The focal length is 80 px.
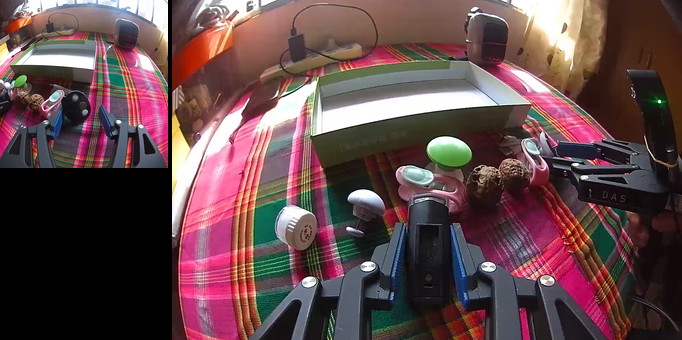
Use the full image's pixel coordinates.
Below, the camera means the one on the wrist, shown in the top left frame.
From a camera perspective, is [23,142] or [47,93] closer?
[23,142]

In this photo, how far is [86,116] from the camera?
0.106m

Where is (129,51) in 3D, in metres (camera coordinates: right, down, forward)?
(0.203, -0.146, 0.289)

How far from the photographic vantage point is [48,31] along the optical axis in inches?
15.82

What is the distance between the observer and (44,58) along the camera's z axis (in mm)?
224

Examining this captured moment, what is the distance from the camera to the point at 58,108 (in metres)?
0.099

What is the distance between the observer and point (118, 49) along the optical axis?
0.922 ft

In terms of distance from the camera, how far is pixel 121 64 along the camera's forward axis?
0.211 m

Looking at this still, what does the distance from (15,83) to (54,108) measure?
10.6 cm

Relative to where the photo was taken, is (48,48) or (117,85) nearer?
(117,85)

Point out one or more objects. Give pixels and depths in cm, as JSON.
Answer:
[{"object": "black disc", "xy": [76, 105], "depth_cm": 10.5}, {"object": "plaid cloth", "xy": [127, 80], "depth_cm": 17.0}, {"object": "empty box", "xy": [58, 58], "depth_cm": 21.9}]

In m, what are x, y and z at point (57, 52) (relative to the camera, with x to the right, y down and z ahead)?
(-0.089, -0.108, 0.243)

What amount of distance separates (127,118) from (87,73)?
108 mm

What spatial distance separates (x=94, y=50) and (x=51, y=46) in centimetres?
15.9

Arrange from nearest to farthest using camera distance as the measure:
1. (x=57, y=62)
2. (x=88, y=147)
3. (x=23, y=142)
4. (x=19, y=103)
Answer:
(x=23, y=142)
(x=88, y=147)
(x=19, y=103)
(x=57, y=62)

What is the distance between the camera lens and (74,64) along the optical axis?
0.198 metres

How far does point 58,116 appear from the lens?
3.26 inches

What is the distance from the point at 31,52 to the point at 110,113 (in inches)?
12.64
